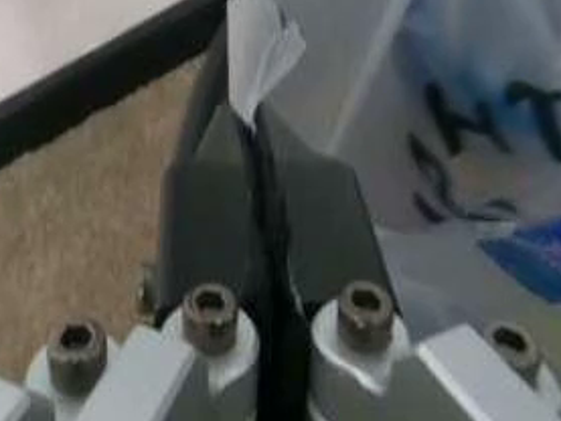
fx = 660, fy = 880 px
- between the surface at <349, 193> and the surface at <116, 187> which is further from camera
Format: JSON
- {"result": "surface at <116, 187>"}
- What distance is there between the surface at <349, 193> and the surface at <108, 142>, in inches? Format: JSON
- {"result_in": 17.3}
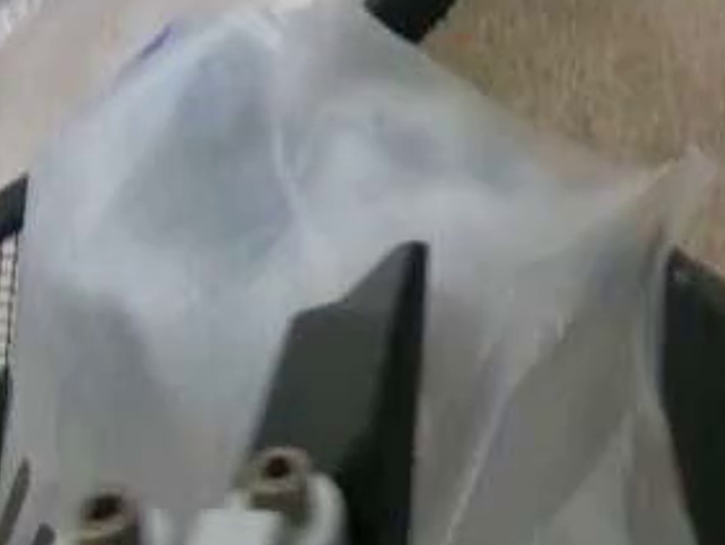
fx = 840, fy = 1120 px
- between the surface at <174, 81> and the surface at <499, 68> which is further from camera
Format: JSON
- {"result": "surface at <499, 68>"}
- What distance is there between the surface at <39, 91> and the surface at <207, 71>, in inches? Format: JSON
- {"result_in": 10.5}
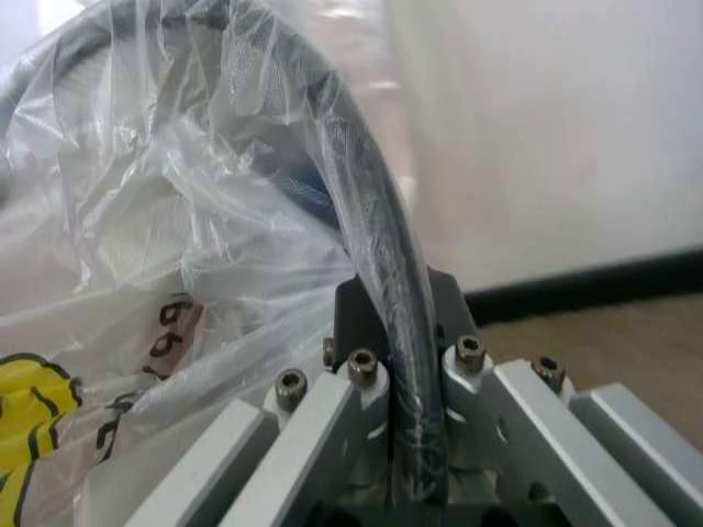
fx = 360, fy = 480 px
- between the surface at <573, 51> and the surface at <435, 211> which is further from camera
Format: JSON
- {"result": "surface at <435, 211>"}
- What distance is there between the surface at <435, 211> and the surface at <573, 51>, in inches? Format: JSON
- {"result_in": 7.0}
